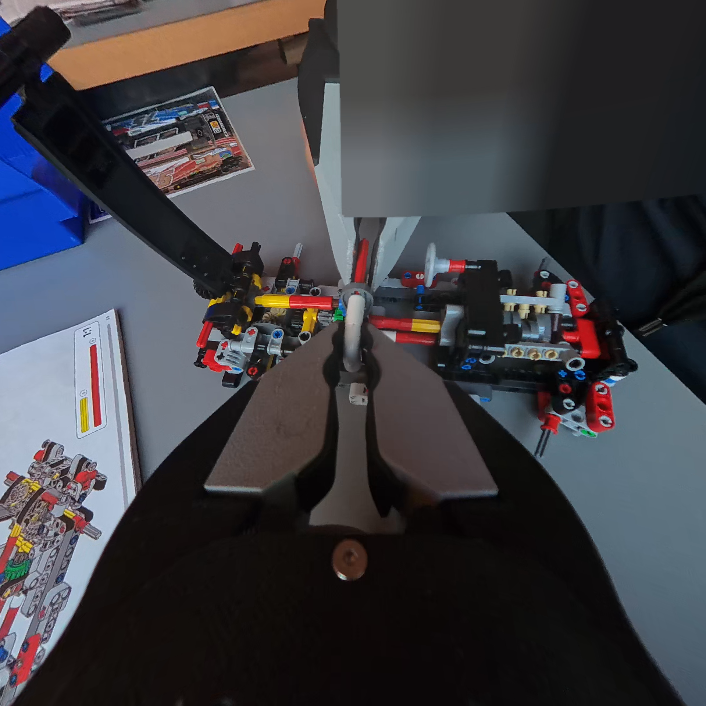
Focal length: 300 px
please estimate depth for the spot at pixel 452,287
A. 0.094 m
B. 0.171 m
B
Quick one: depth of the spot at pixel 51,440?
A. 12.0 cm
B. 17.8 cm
B
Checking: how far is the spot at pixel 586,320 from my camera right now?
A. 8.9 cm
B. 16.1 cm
B
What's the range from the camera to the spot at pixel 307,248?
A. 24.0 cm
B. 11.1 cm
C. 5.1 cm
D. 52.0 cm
A
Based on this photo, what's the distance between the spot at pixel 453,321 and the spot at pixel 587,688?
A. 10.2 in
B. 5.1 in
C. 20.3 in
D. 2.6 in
B
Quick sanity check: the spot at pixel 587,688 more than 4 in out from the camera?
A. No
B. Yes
A
